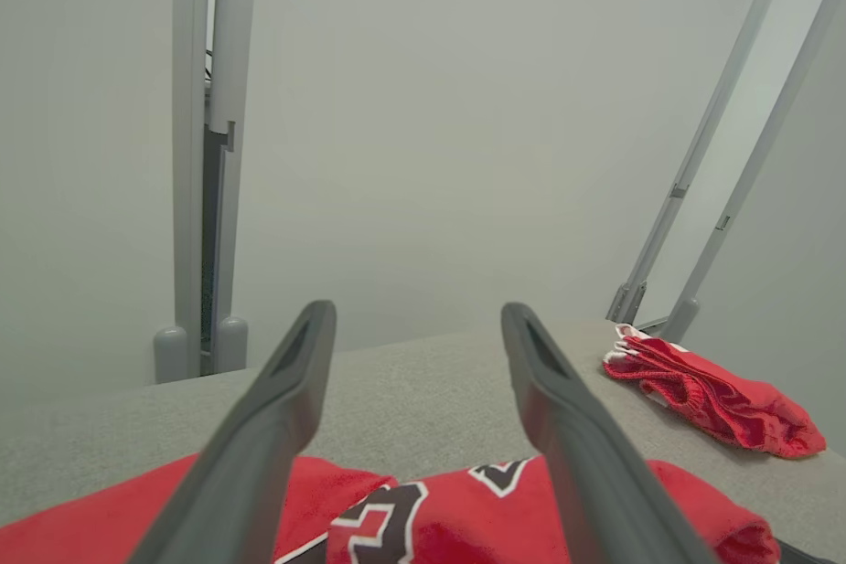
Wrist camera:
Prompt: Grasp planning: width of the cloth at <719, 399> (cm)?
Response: 5.9 cm

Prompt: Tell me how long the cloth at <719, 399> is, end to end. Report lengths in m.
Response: 0.220 m

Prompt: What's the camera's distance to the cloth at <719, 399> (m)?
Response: 0.396 m

